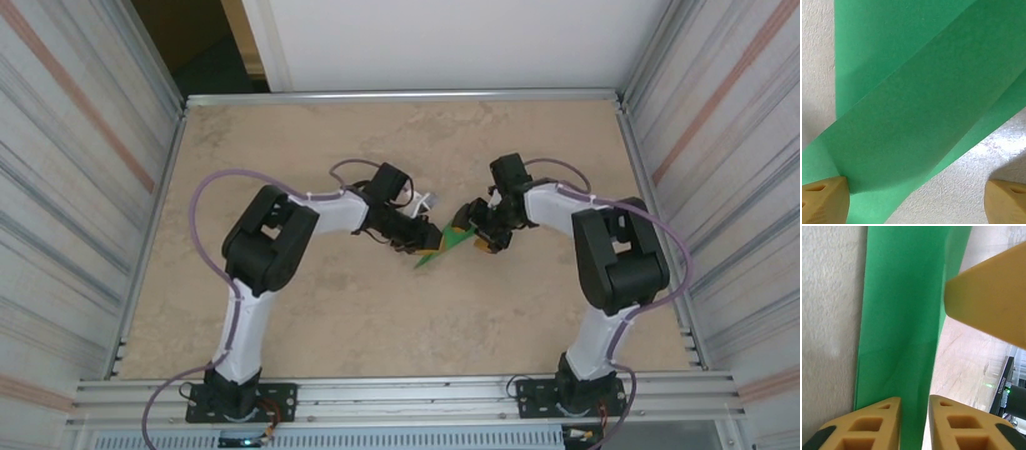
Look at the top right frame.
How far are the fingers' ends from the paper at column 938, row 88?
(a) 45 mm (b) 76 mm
(a) 45 mm
